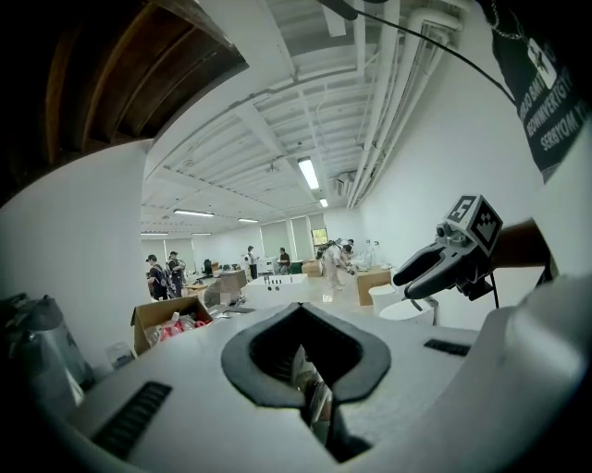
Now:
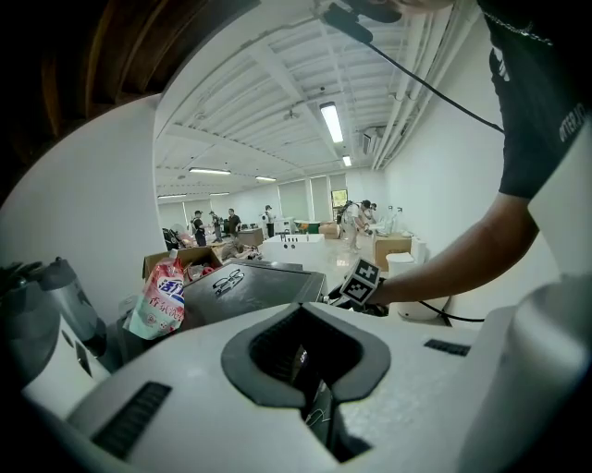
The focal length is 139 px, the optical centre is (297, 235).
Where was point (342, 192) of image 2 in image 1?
[322, 231]
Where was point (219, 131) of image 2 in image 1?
[205, 177]
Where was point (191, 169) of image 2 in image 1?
[175, 210]
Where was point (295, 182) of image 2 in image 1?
[276, 223]
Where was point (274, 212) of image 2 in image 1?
[256, 253]
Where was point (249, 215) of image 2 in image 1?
[231, 255]
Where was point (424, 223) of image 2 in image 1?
[399, 254]
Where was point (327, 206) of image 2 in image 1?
[309, 244]
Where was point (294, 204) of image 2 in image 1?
[276, 243]
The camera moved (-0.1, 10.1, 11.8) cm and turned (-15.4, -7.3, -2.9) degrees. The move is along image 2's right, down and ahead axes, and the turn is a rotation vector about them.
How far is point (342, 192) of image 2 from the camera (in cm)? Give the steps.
Match in image 1: (322, 231)
Lens distortion: small
With the camera's turn undone = (322, 231) rotated by (15.4, 7.3, 2.9) degrees = (344, 193)
Parallax in x = 344 - 342 = 2 px, too small to triangulate
Depth ≈ 480.3 cm
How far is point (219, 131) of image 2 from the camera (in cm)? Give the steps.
Match in image 1: (205, 177)
Lens distortion: too large to triangulate
Depth ≈ 201.1 cm
